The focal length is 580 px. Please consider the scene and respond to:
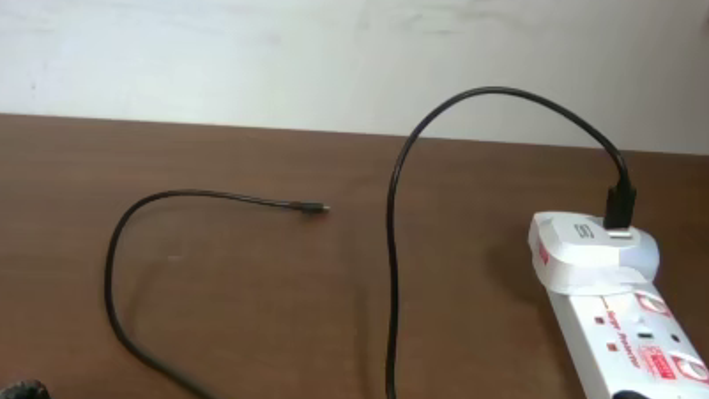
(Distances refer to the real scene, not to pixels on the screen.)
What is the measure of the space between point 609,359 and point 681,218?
9.97 inches

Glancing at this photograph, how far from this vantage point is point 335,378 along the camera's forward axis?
0.324 m

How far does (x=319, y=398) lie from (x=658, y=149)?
50.0 cm

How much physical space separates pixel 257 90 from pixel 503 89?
0.251m

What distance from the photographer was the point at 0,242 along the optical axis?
416 mm

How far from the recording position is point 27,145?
1.827 feet

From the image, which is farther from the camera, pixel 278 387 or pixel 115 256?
pixel 115 256

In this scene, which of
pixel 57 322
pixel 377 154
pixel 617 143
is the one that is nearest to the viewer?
pixel 57 322

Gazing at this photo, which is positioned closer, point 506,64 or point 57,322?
point 57,322

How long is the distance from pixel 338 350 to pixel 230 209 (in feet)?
0.599

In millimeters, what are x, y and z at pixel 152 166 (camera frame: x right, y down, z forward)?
(-191, -31, 534)

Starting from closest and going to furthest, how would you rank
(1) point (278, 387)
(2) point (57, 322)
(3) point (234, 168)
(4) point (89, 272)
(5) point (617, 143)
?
(1) point (278, 387)
(2) point (57, 322)
(4) point (89, 272)
(3) point (234, 168)
(5) point (617, 143)

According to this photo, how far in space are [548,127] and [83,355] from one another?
0.499 m

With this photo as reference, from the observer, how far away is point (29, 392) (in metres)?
0.085

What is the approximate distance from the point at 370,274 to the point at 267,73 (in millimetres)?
281

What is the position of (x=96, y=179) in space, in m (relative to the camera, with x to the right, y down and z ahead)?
(-0.233, -0.018, 0.508)

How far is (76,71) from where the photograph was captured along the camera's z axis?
0.599 m

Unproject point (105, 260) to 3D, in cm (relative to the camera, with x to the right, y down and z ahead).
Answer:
(-17.9, 4.4, 40.4)

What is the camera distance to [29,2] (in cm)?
56.4

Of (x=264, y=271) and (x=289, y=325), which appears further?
(x=264, y=271)

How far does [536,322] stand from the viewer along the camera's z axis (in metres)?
0.377

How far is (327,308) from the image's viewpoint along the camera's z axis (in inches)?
14.78

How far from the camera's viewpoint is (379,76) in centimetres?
59.7
